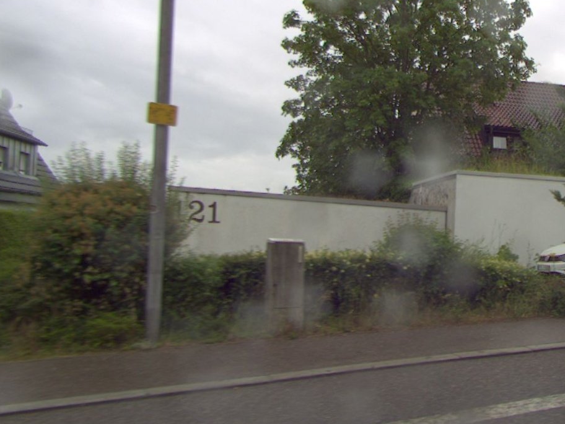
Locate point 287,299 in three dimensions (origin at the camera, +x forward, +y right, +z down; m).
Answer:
(7.09, 0.06, 0.96)

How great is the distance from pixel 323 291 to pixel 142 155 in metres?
2.57

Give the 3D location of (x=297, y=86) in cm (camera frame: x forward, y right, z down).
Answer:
(2115, 55, -411)

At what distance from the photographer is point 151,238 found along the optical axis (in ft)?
21.6

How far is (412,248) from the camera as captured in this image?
26.1 feet

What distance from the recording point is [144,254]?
6.82 m

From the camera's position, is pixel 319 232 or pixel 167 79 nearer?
pixel 167 79

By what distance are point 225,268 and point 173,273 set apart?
2.18ft

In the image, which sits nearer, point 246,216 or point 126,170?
point 126,170

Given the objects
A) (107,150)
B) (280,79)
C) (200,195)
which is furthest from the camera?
(280,79)

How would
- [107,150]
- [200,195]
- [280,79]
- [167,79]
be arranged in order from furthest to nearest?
[280,79]
[200,195]
[107,150]
[167,79]

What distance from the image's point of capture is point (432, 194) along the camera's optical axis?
13.9 m

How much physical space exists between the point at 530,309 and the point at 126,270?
5.30 meters

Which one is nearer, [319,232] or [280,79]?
[319,232]

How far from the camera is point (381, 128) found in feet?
66.4

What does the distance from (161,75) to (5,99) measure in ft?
91.8

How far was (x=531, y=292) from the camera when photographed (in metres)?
8.35

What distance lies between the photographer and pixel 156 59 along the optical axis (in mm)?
6468

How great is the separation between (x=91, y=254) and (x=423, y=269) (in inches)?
157

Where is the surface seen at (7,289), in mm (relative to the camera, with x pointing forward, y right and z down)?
(6796, -2693, 751)

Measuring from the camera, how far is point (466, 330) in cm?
799

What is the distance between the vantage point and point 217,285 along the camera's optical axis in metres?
7.73

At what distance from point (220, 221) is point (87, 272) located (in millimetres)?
5994
